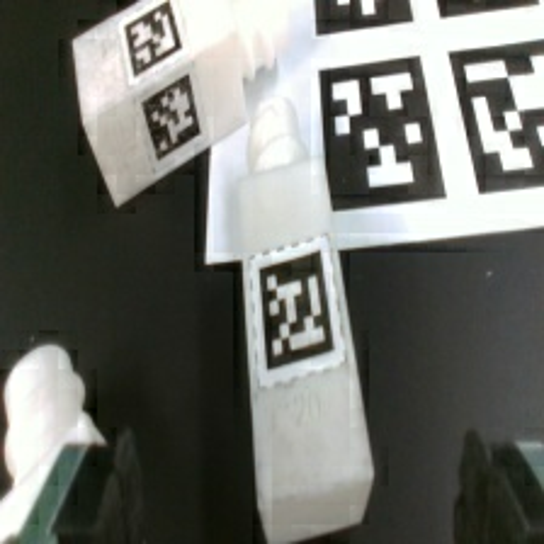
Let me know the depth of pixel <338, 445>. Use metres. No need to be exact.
0.10
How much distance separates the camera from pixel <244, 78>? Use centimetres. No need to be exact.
19
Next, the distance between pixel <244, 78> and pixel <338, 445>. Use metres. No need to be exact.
0.12
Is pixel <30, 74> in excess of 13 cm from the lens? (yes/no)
Yes.
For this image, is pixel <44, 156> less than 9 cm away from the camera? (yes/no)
No.
